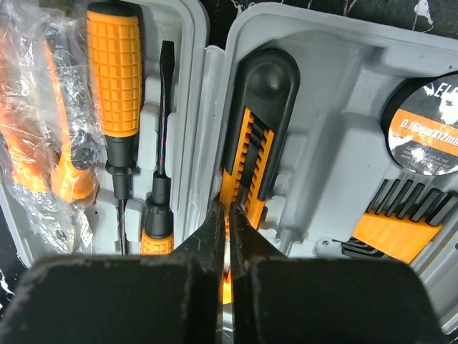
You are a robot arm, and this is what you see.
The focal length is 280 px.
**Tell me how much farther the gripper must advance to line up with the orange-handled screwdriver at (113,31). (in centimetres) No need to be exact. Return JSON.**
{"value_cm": 3}

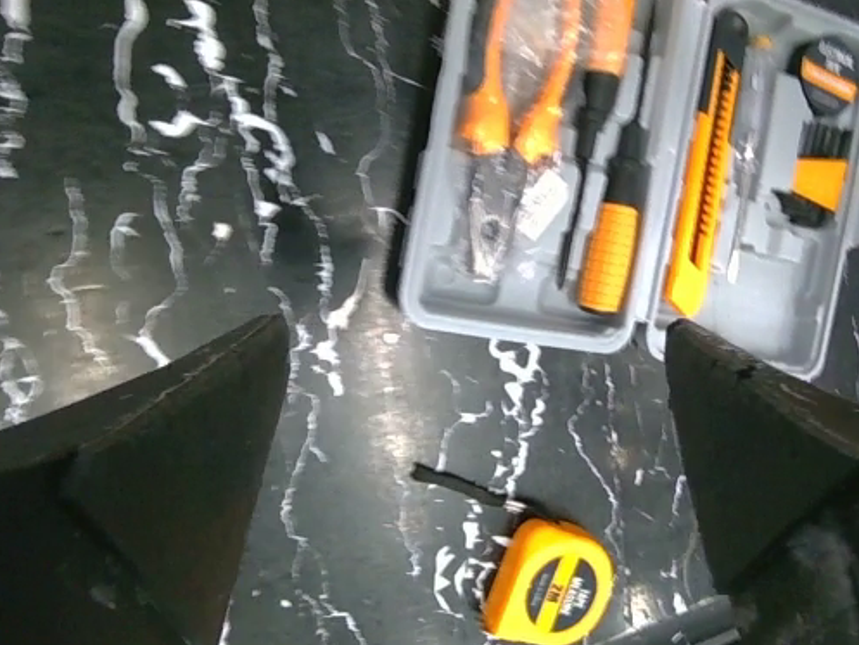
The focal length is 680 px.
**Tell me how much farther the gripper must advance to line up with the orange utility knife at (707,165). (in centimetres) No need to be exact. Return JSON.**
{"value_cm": 18}

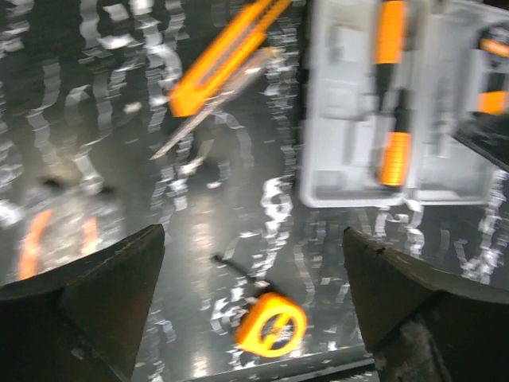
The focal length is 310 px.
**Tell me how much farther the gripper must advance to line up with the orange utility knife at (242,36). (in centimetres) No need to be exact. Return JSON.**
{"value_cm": 17}

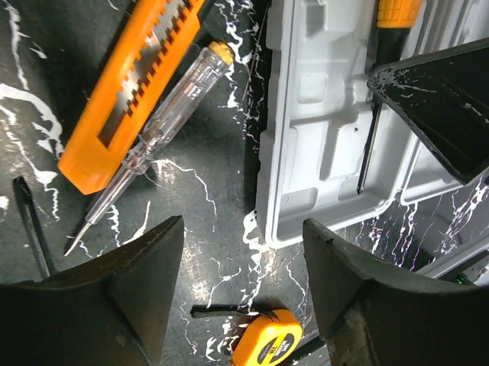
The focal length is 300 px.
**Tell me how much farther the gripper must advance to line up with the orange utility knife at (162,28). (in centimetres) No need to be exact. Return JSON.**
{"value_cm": 4}

